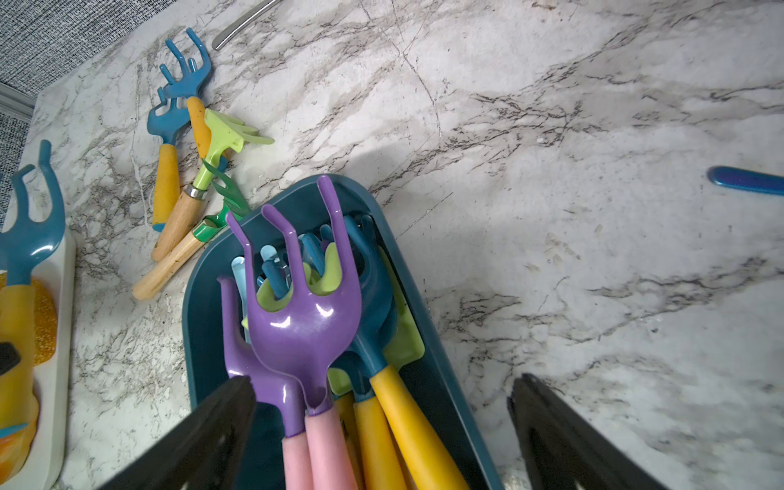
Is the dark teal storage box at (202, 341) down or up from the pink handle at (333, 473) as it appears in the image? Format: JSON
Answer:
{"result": "up"}
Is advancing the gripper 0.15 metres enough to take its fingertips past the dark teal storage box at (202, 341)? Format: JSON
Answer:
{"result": true}
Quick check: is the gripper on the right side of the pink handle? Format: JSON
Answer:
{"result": true}
